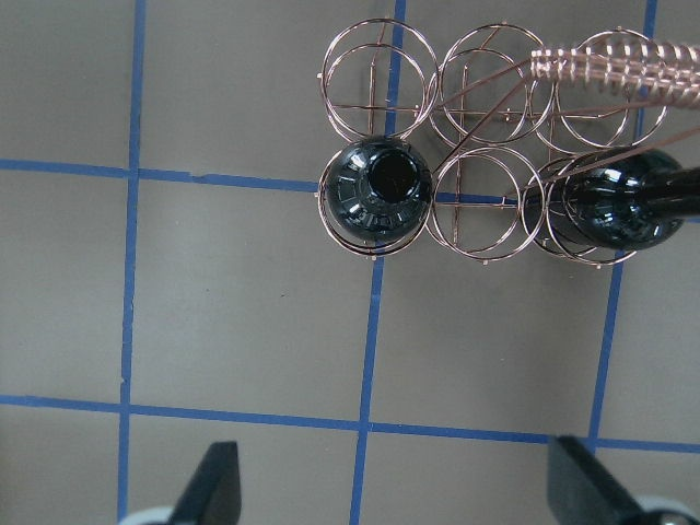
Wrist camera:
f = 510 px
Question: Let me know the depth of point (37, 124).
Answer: 48.3 cm.

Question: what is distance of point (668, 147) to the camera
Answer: 49.3 cm.

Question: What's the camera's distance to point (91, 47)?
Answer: 47.5 cm.

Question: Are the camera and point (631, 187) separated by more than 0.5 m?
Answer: No.

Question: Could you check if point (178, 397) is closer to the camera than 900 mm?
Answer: Yes.

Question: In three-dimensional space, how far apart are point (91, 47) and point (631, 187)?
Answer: 47.8 cm.

